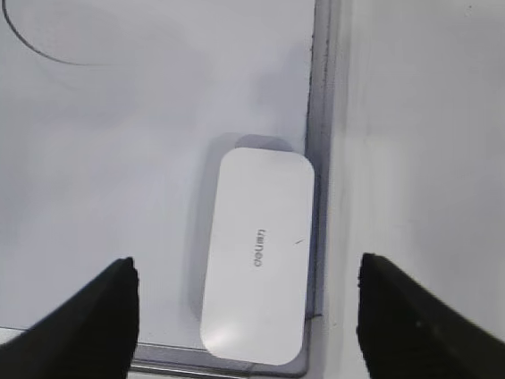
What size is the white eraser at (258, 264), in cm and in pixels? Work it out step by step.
Real size ≈ 13.0 cm
Edge pixels: (249, 361), (269, 150)
Size in the image = √((269 - 249)² + (361 - 150)²) = 212 px
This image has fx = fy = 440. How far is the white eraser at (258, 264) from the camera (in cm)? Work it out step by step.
Depth = focal length × real size / size in the image = 440 × 13.0 / 212 = 27.0 cm
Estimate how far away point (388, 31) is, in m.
0.334
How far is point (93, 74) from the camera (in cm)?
32.5
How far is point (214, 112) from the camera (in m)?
0.318
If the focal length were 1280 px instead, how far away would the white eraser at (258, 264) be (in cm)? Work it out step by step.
Depth = focal length × real size / size in the image = 1280 × 13.0 / 212 = 78.5 cm
